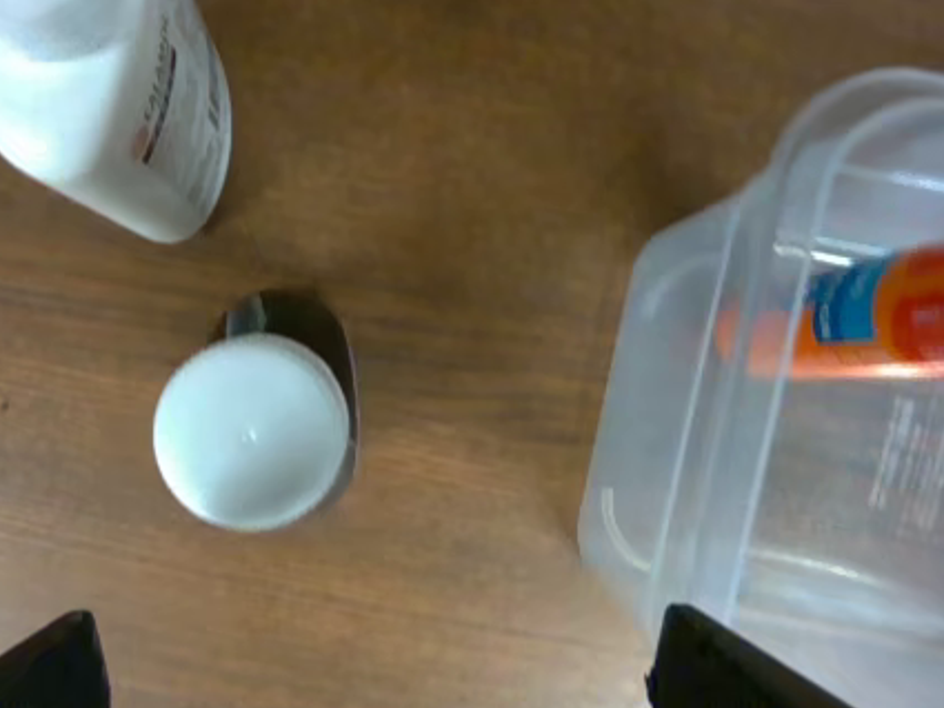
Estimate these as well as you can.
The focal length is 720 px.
Determine the left-right offset of the white cap seen at [254, 411] from the fingertips. (in centimeters)
left 1.9 centimeters
Work out how far left or right the white bottle is from the claw. (in centimeters)
left 4.8 centimeters
Homework: given the wrist camera view, must the robot's hand move up or down to point directly at the white cap seen at [254, 411]?
up
